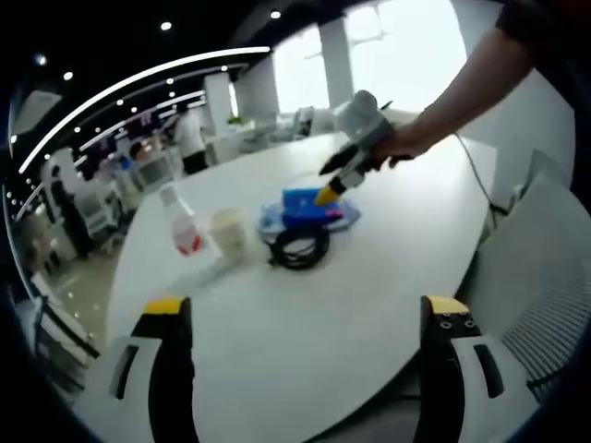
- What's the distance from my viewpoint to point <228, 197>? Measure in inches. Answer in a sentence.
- Point <228, 197> is at a depth of 24.0 in.
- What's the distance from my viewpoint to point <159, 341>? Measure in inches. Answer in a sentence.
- Point <159, 341> is at a depth of 7.6 in.
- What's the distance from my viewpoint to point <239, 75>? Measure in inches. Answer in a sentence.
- Point <239, 75> is at a depth of 187.8 in.
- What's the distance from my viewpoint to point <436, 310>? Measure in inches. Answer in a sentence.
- Point <436, 310> is at a depth of 3.0 in.
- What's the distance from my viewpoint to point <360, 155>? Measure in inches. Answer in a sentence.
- Point <360, 155> is at a depth of 11.3 in.
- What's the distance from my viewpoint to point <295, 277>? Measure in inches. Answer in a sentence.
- Point <295, 277> is at a depth of 11.9 in.
